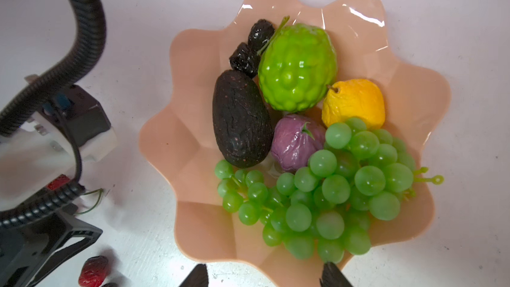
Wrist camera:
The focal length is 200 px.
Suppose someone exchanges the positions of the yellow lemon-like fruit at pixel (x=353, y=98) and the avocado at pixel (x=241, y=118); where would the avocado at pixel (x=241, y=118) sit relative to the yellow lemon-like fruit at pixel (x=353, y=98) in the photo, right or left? Right.
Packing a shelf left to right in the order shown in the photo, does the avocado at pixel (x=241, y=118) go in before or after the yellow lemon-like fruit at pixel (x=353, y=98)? Before.
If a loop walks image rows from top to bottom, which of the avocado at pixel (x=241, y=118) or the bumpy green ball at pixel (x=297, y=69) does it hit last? The avocado.
